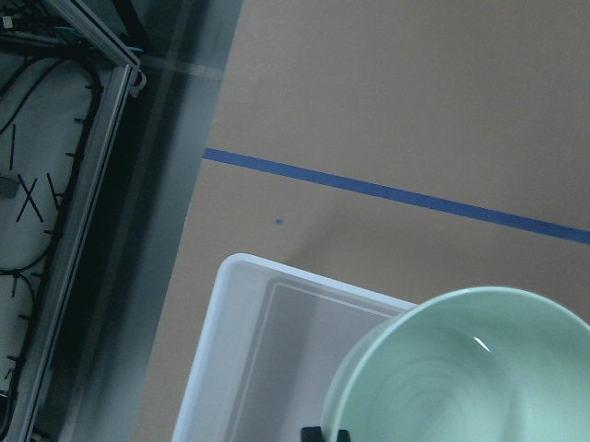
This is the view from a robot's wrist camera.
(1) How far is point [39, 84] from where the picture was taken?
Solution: about 123.0 centimetres
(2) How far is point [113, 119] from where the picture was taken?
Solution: about 118.6 centimetres
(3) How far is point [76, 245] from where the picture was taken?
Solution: about 113.8 centimetres
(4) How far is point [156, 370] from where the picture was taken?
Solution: about 35.2 centimetres
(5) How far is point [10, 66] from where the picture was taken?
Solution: about 125.1 centimetres
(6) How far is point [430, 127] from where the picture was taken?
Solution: about 34.9 centimetres
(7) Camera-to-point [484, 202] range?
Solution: about 33.6 centimetres
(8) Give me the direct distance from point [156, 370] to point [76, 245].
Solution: about 91.8 centimetres
